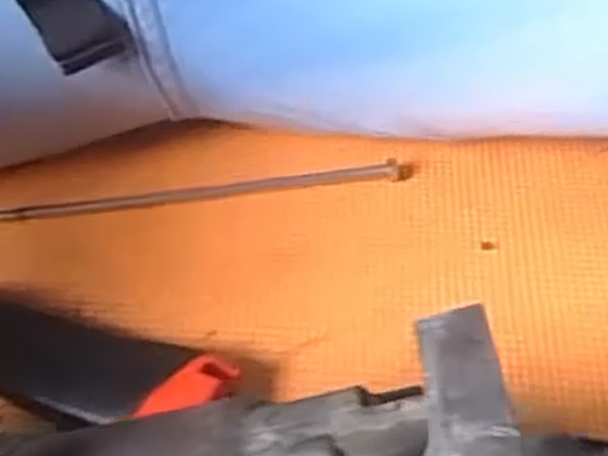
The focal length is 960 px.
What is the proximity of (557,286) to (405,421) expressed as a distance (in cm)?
15.2

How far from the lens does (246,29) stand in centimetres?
35.3

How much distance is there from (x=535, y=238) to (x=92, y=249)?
0.607 feet

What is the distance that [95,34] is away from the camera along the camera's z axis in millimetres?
347

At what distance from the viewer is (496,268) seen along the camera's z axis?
385 millimetres

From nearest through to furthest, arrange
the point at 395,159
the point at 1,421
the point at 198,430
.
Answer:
the point at 198,430
the point at 1,421
the point at 395,159

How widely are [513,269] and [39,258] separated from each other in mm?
196

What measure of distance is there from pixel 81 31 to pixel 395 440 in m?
0.19

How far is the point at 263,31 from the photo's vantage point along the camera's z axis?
0.35m

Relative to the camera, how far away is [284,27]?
35.0 centimetres

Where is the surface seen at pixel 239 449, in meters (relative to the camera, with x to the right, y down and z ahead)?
(-0.017, 0.057, 0.253)

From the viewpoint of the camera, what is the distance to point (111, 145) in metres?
0.44

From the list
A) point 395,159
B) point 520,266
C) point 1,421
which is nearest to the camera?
point 1,421

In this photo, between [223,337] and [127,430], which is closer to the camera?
[127,430]

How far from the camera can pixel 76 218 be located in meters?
0.42

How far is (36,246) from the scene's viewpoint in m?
0.41

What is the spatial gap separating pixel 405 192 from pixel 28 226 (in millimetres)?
163

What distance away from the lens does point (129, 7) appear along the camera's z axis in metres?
0.34

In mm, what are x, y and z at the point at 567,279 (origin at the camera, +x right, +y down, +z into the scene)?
(103, 20, 377)

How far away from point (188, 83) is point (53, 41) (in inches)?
2.29

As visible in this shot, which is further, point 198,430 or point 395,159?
point 395,159

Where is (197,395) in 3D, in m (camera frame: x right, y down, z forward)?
(-0.036, 0.056, 0.329)
